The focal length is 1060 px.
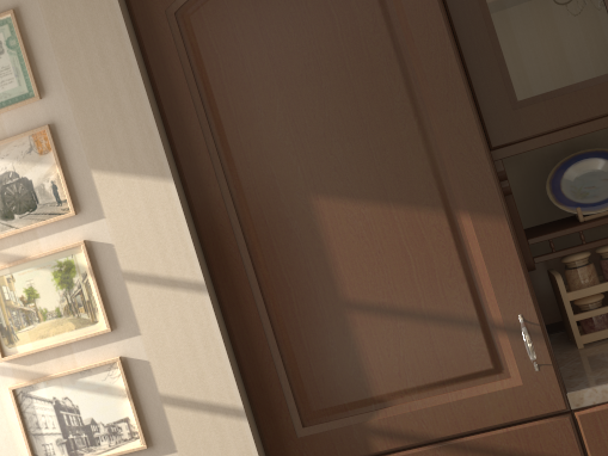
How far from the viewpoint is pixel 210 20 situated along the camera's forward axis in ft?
7.03

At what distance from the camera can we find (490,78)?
2357 millimetres

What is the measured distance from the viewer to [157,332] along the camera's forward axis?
2.19 meters

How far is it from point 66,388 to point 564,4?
135cm

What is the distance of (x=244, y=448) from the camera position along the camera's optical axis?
2185 mm

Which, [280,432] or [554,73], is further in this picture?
[554,73]

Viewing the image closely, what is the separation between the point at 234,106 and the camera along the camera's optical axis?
216cm

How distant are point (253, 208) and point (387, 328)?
36 centimetres

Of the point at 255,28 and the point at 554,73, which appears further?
the point at 554,73

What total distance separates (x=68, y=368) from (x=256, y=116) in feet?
2.19

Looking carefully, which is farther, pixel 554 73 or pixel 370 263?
pixel 554 73

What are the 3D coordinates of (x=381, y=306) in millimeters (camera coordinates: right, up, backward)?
(152, -155, -2151)

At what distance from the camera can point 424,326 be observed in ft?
7.03

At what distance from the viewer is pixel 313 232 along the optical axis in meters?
2.16

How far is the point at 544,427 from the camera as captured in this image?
2123 millimetres

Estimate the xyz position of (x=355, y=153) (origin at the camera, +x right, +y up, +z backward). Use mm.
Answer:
(101, 149, -2127)

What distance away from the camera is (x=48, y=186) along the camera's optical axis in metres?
2.19

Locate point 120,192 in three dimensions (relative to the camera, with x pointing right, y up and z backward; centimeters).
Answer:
(-38, 7, -217)

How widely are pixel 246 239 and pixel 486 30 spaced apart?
27.8 inches

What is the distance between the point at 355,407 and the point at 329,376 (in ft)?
0.27

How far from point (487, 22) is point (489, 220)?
0.50 metres
